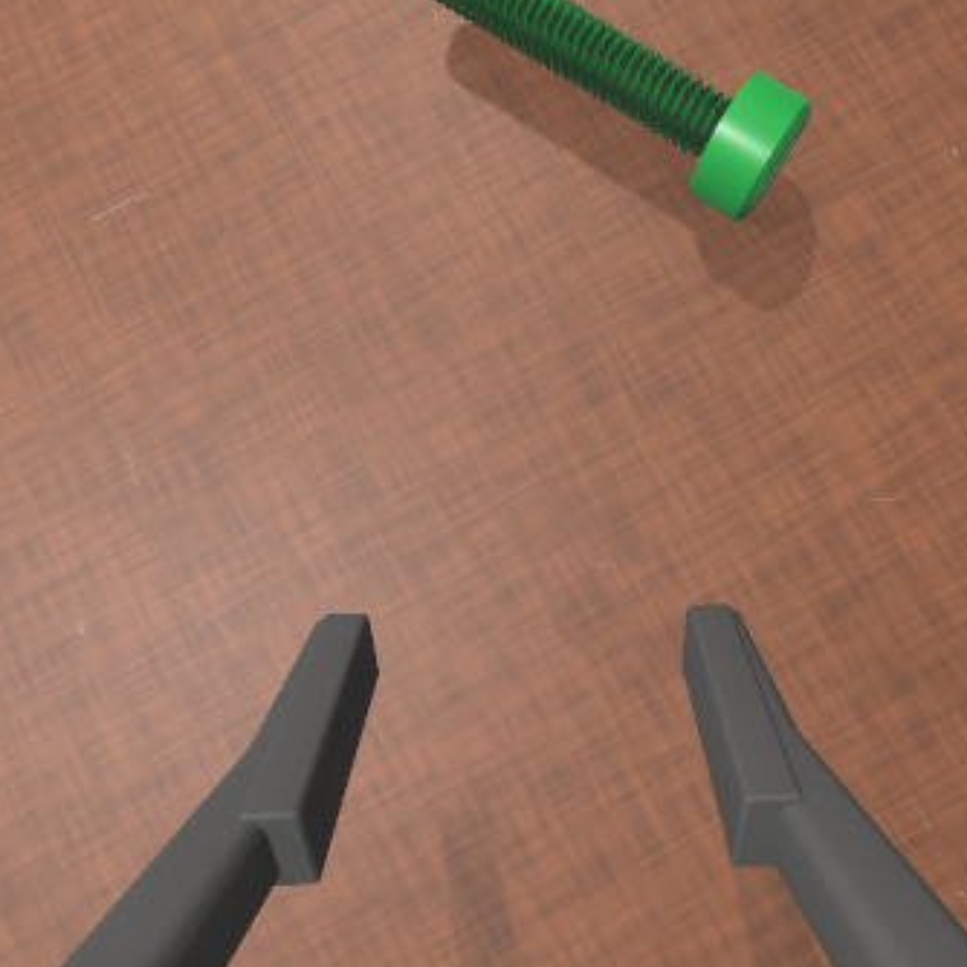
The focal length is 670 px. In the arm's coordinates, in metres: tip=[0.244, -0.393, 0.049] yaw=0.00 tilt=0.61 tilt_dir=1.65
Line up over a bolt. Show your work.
Bolt: pixel (626, 73)
Where the gripper would land if it went straight down: (545, 616)
Offset right in the image: about 0.023 m
Offset up in the image: about 0.131 m
Image right, in the arm's axes = (cos(yaw), sin(yaw)) = (cos(0.00), sin(0.00)) = (1.000, 0.000)
Image up, in the arm's axes = (-sin(yaw), cos(yaw)) = (0.000, 1.000)
Move = offset right * image right + offset up * image up = 0.023 * (1.000, 0.000) + 0.131 * (0.000, 1.000) = (0.023, 0.131) m
Goal = tip + move = (0.244, -0.393) + (0.023, 0.131) = (0.267, -0.262) m
Length of the move = sqrt(0.023^2 + 0.131^2) = 0.133 m
Already lined up (within 0.02 m)? 0.133 >= 0.02, so no
